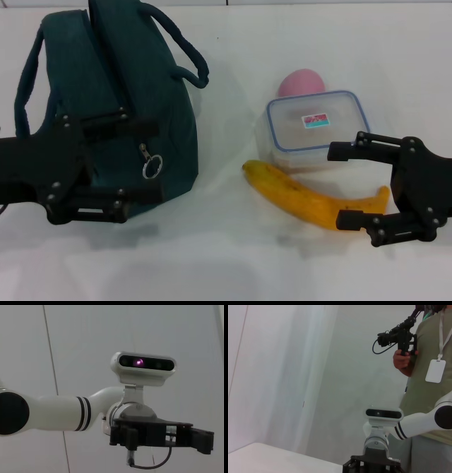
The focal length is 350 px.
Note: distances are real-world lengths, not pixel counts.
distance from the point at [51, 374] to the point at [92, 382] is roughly 0.19 meters
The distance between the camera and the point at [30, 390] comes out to 1.62 meters.
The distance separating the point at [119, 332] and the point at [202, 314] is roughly 0.37 meters.
